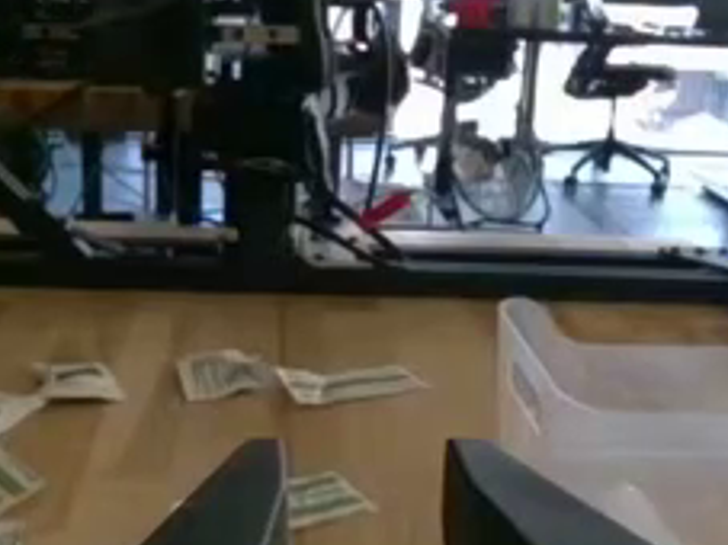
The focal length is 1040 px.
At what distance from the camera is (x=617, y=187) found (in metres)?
4.26

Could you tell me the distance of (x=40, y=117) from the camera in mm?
1672

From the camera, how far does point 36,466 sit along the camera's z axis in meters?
0.49

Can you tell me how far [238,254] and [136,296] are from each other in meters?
0.08

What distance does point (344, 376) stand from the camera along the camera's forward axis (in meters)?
0.62

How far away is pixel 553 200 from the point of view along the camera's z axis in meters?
4.07

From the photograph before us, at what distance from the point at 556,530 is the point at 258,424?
0.48 meters

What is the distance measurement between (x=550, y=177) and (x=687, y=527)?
394.8cm

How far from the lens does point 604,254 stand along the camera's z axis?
2.763 feet

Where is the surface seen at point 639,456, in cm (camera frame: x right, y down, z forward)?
(10.6, 7.2, 41.0)

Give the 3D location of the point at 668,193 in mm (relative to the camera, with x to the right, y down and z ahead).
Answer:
(1187, -304, 4214)

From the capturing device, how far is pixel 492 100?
4195mm

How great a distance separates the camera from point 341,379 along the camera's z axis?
61.3cm

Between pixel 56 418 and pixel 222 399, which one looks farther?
pixel 222 399

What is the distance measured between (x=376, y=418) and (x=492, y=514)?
48.6 centimetres

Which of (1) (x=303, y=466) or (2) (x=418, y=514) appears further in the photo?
(1) (x=303, y=466)

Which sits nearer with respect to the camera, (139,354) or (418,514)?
(418,514)
